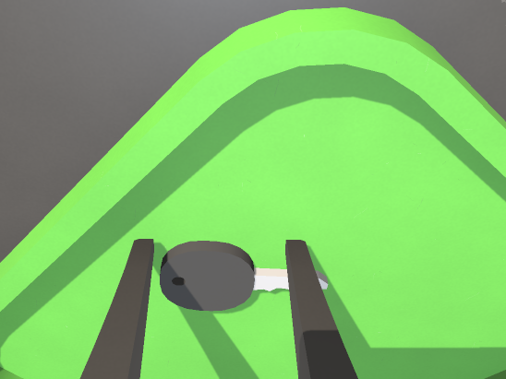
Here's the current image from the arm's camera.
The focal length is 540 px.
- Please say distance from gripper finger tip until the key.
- About 12 millimeters.
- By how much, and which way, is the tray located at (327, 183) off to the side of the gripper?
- 27 millimeters right.
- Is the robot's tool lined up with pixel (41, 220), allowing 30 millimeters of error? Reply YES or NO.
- NO.
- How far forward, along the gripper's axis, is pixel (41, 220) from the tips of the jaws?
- Still 5 millimeters.
